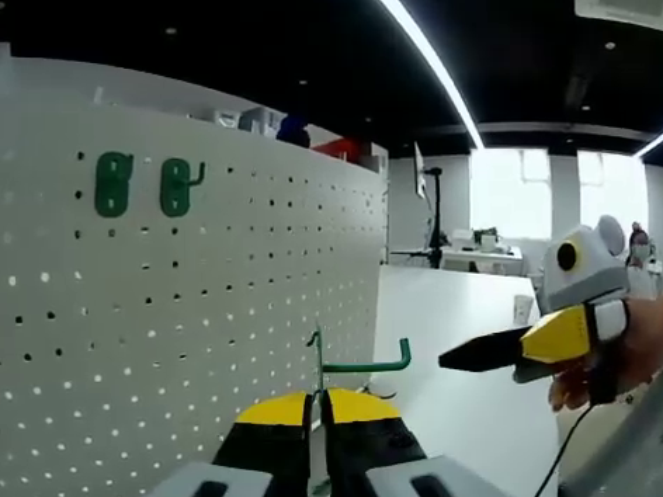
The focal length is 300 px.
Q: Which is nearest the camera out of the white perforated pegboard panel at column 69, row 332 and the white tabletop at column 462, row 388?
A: The white perforated pegboard panel
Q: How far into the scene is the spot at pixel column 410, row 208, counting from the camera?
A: About 5.4 meters
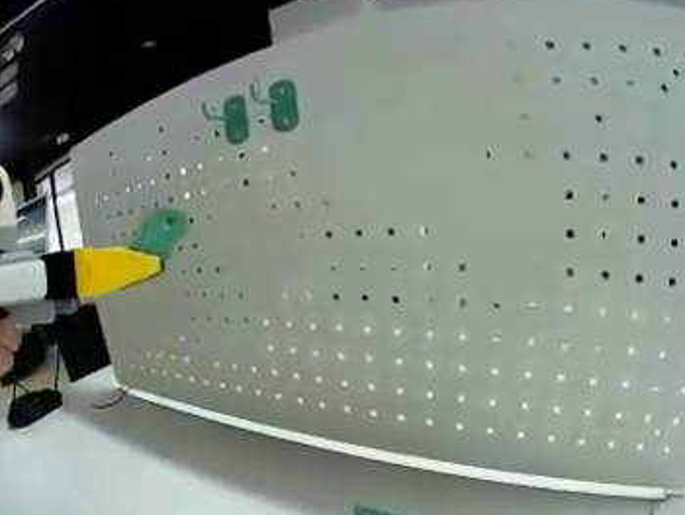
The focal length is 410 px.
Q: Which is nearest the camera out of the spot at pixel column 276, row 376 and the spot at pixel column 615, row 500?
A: The spot at pixel column 615, row 500
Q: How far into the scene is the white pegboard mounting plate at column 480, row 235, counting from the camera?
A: About 0.3 meters
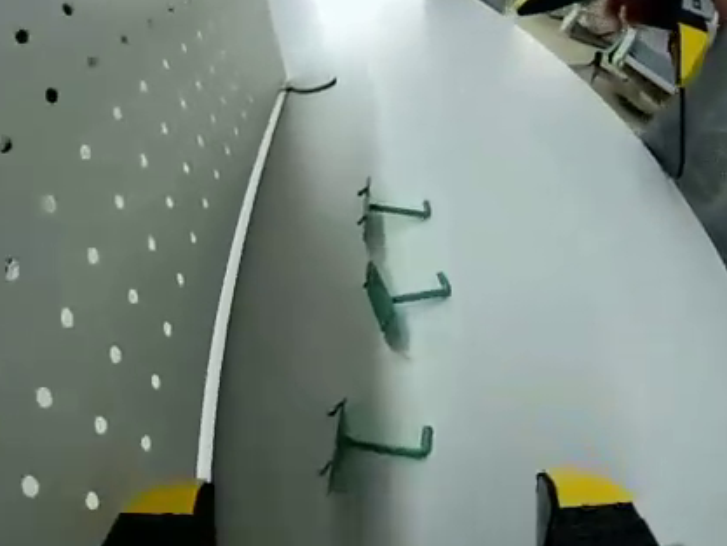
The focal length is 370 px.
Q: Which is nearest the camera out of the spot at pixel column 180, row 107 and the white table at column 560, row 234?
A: The spot at pixel column 180, row 107
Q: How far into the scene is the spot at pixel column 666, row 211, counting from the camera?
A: About 0.2 meters
